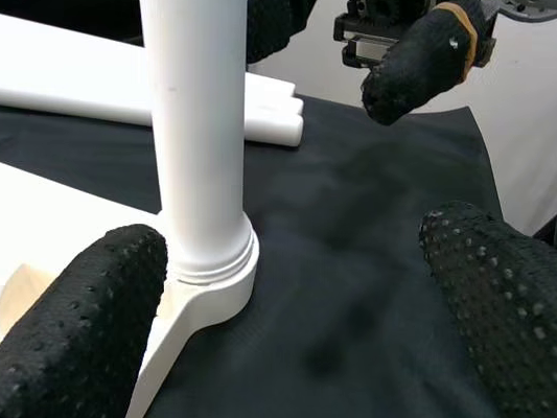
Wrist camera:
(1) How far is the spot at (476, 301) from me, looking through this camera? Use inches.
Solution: approximately 3.2 in
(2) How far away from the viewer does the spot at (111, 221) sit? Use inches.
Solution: approximately 10.3 in
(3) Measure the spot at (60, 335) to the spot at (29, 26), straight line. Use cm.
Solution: approximately 51.4 cm
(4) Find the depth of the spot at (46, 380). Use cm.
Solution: approximately 5.7 cm
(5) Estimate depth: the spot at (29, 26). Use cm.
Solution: approximately 45.8 cm
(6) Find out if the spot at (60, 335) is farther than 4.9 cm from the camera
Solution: yes
